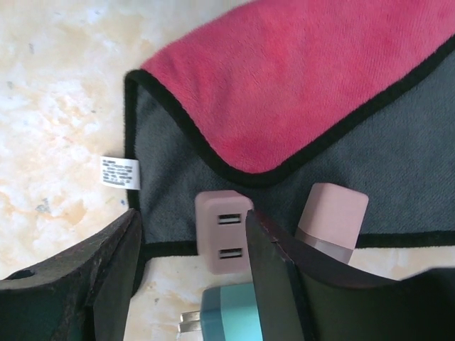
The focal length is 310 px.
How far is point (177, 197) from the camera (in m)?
0.217
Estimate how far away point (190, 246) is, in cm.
21.3
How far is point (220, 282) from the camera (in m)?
0.220
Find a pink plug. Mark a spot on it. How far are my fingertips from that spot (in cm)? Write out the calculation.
Where the fingertips would meet: at (195, 215), depth ≈ 14.9 cm
Pink plug: at (330, 224), depth ≈ 17.5 cm
Forward = object depth - fingertip depth = 17.5 - 14.9 = 2.6 cm
Right of the fingertips ≈ 7.6 cm
Down from the fingertips ≈ 0.9 cm
Straight-line distance = √(forward² + right² + down²) = √(2.6² + 7.6² + 0.9²) = 8.1 cm
